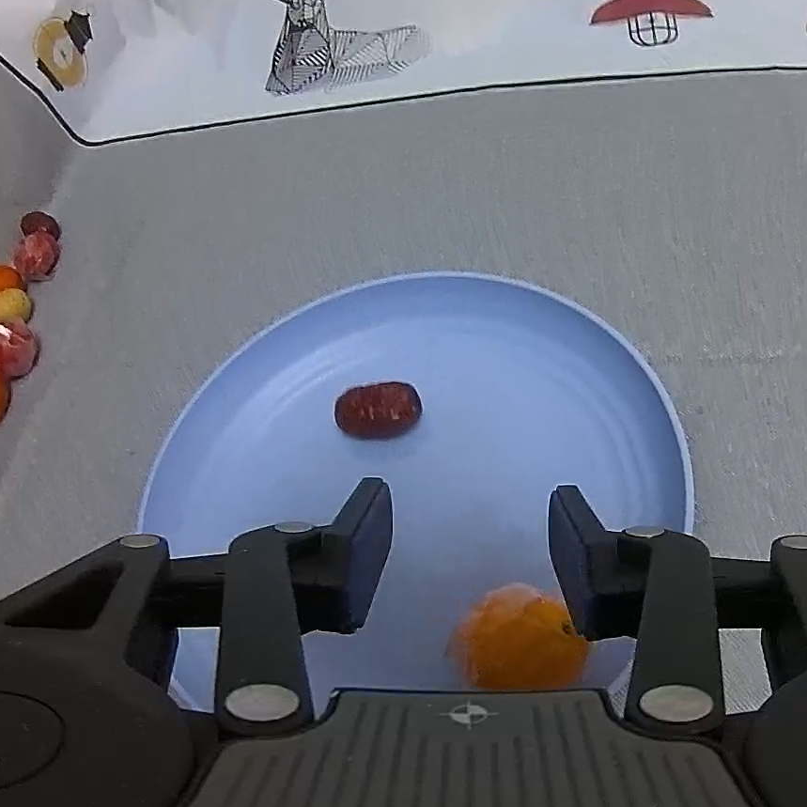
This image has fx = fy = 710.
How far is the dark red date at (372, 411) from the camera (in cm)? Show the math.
Actual span ≈ 3.5 cm
Endpoints: (334, 417), (421, 405)
Span in the image = √((421 − 334)² + (417 − 405)²) = 88 px
Depth = focal length × actual span ÷ span in the image = 710 × 3.5 ÷ 88 = 28.2 cm
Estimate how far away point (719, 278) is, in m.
0.29
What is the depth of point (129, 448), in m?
0.29
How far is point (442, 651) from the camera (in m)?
0.21
